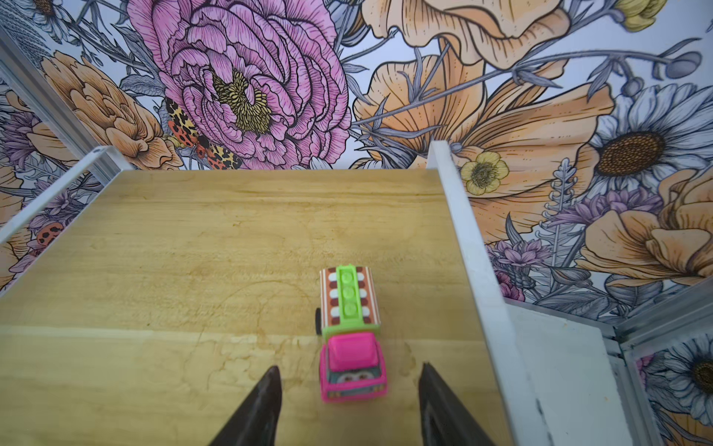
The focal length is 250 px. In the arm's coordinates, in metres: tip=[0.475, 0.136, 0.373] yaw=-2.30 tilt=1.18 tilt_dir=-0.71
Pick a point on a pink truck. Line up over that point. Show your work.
Pink truck: at (351, 332)
Going straight down, the gripper lands at: (347, 383)
Error right in the image ≈ 0.002 m
Error up in the image ≈ 0.016 m
Image right, in the arm's axes = (cos(yaw), sin(yaw)) = (cos(-2.30), sin(-2.30)) = (-0.666, -0.746)
Image up, in the arm's axes = (-sin(yaw), cos(yaw)) = (0.746, -0.666)
Move = error right · image right + error up · image up = 0.002 · (-0.666, -0.746) + 0.016 · (0.746, -0.666) = (0.011, -0.012) m
Target = tip + move = (0.475, 0.136) + (0.011, -0.012) = (0.486, 0.124) m
Distance to move = √(0.011² + (-0.012)²) = 0.016 m
Lined up before moving (within 0.02 m)? 0.016 < 0.02, so yes
